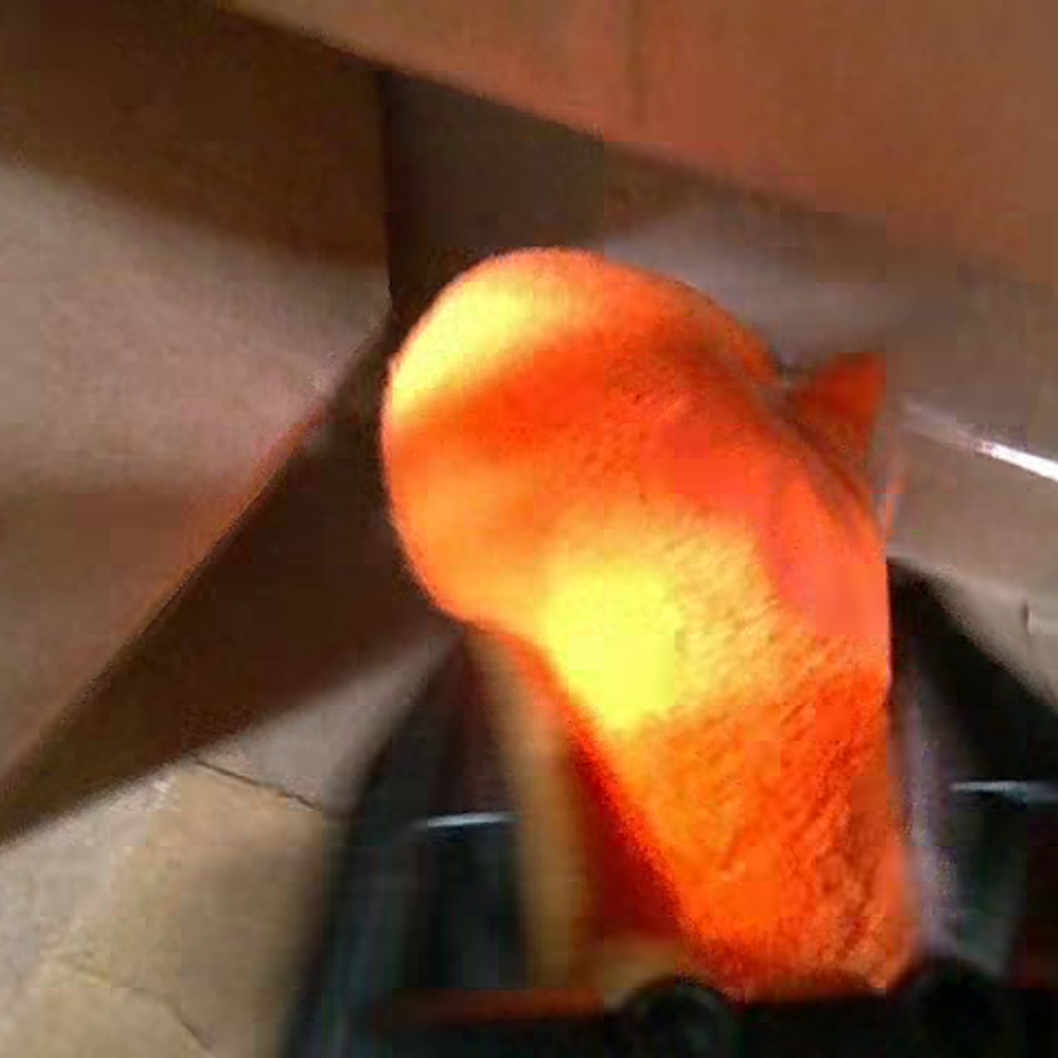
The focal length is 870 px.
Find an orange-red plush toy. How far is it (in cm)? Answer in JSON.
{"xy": [620, 501], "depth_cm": 7.7}
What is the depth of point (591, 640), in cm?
7.7
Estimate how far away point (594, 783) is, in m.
0.077
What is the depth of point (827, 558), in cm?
7.8
